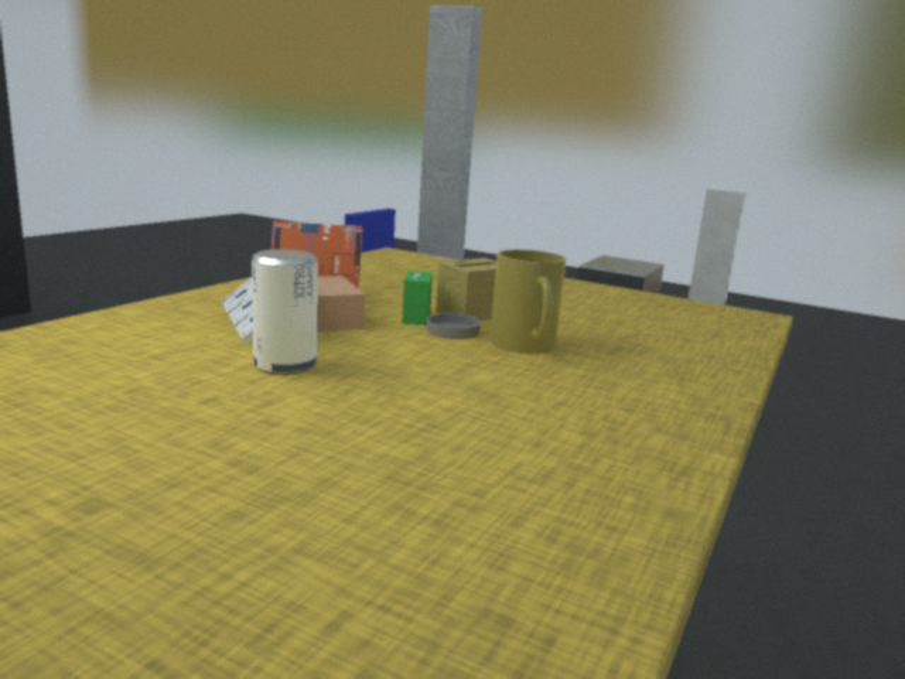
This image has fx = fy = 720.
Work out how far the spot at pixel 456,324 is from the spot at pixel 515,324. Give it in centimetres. 12.2
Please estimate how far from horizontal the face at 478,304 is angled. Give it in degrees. 90
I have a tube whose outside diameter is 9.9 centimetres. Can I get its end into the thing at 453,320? no
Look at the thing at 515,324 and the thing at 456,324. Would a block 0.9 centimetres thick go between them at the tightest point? yes
